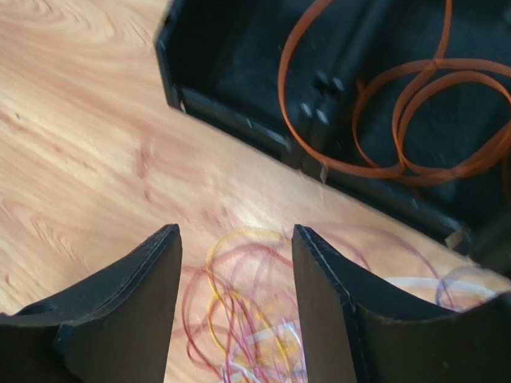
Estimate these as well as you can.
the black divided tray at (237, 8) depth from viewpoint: 311 millimetres
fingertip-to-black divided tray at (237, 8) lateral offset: right by 1 millimetre
